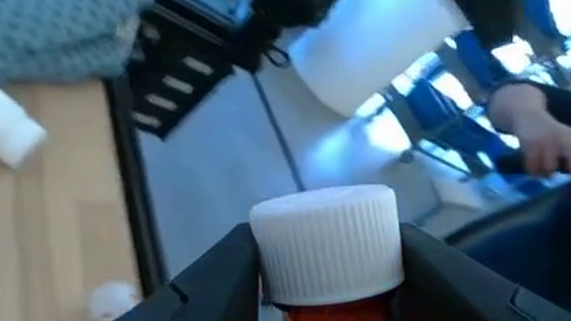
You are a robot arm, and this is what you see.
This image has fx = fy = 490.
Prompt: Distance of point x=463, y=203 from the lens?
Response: 3.7 m

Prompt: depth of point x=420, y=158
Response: 3.9 m

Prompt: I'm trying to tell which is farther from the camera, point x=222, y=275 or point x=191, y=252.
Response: Point x=191, y=252

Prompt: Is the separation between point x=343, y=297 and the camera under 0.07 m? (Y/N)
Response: N

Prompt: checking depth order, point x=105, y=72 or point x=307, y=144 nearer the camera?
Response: Point x=105, y=72

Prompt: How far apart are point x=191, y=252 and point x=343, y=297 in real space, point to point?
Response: 1.7 m

